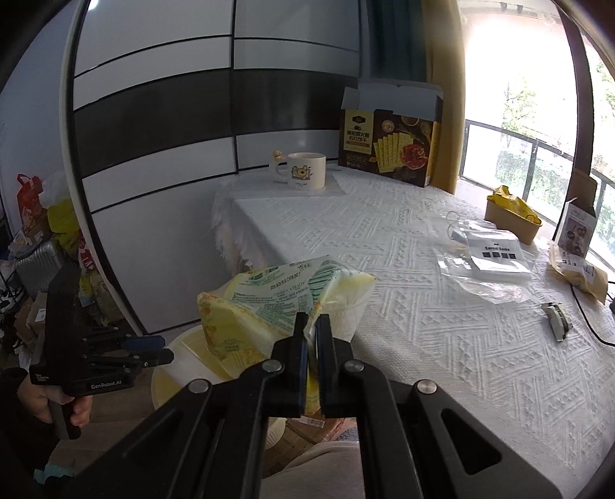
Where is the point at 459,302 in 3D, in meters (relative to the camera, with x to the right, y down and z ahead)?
(0.181, 0.056, 0.242)

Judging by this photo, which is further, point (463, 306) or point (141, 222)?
point (141, 222)

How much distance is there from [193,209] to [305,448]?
2.564 ft

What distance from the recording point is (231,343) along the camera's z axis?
5.34 inches

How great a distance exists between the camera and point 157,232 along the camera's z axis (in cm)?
69.7

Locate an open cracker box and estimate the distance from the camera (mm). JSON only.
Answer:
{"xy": [390, 146], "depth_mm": 657}

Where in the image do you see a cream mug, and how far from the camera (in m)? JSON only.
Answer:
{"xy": [305, 171], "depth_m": 0.541}

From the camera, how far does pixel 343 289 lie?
13.6 centimetres

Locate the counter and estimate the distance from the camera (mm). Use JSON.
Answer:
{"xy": [404, 307], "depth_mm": 243}

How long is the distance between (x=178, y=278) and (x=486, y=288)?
947 millimetres

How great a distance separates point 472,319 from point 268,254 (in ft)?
0.99

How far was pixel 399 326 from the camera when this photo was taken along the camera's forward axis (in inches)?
8.63

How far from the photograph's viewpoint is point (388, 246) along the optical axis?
352mm

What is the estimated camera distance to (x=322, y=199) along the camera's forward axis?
511 mm

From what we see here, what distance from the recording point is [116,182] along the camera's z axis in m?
0.54

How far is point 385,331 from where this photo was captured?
0.21m

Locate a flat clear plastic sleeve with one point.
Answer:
(486, 264)

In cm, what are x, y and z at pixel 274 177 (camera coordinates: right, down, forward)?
(-9.9, -21.6, 61.1)

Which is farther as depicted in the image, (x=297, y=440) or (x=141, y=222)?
(x=141, y=222)

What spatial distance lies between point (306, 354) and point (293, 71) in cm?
90.7

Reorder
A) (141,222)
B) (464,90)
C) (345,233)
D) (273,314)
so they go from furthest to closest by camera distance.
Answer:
1. (141,222)
2. (464,90)
3. (345,233)
4. (273,314)

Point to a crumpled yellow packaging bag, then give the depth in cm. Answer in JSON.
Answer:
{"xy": [268, 303], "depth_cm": 13.9}
